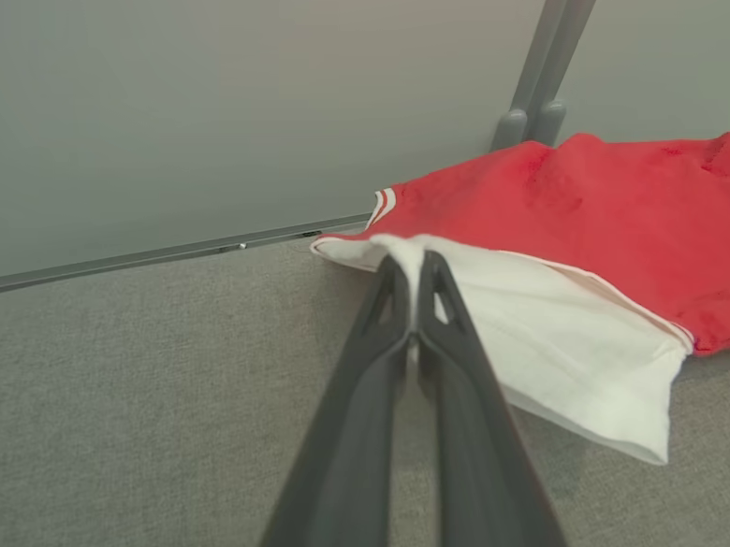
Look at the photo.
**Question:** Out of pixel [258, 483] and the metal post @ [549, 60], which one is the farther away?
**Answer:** the metal post @ [549, 60]

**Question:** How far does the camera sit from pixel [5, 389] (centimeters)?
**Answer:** around 22.6 centimeters

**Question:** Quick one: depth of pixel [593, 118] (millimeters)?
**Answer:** around 620 millimeters

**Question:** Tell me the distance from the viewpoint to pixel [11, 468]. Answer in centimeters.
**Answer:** around 20.4 centimeters

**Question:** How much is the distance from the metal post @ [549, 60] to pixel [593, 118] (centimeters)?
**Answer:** around 15.0 centimeters

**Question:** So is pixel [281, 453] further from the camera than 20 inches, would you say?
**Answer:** no

